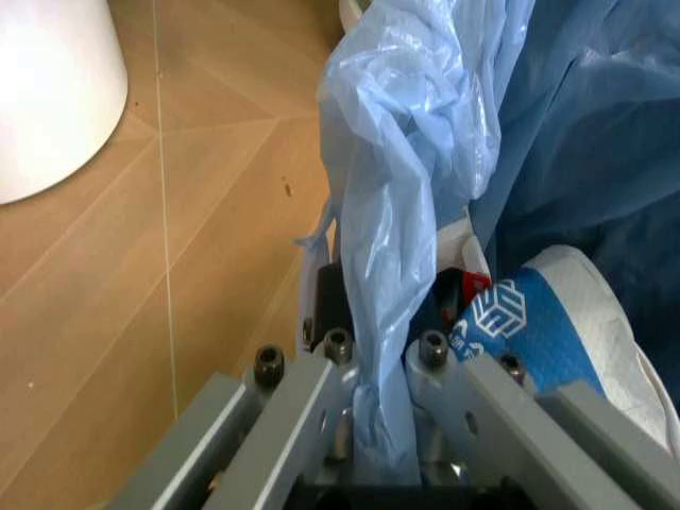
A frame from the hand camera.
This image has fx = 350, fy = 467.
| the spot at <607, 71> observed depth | 15 cm |
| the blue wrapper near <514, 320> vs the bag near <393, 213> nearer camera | The bag |
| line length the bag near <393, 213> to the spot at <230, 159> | 54 cm |
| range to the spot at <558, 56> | 16 cm |
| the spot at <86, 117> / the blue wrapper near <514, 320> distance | 58 cm |
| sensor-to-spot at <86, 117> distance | 49 cm |
